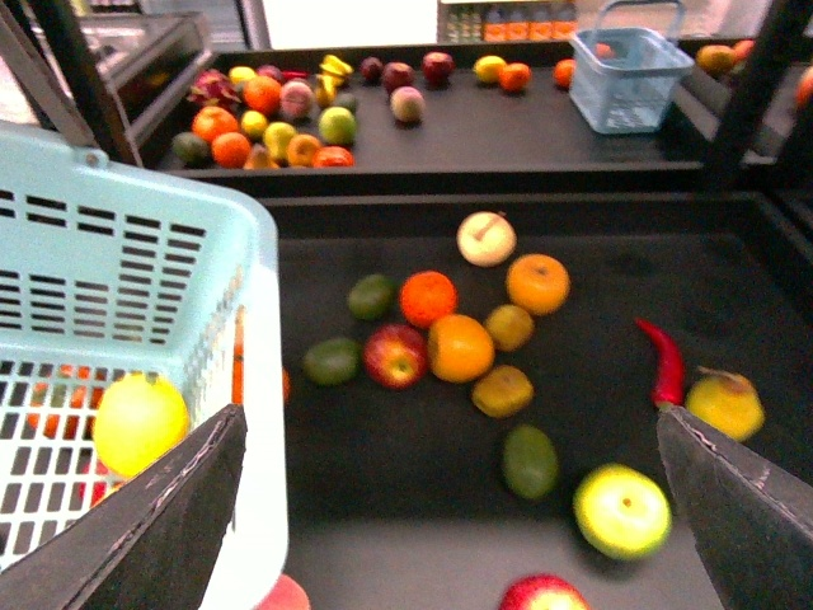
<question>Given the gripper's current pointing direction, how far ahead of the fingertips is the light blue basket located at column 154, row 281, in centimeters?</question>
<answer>Something like 28.7 centimeters.</answer>
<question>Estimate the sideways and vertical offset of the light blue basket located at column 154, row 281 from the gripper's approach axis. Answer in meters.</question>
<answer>Go 0.212 meters left and 0.113 meters down.</answer>
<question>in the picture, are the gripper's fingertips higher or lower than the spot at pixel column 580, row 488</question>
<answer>In the picture, the gripper's fingertips appear higher than the spot at pixel column 580, row 488.</answer>
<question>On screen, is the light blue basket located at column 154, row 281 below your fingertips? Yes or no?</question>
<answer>No.</answer>
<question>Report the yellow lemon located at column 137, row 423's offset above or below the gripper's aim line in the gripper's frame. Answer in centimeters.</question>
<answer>Move the gripper 19.0 centimeters down.</answer>
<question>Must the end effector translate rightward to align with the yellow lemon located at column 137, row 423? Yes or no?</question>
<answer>No.</answer>
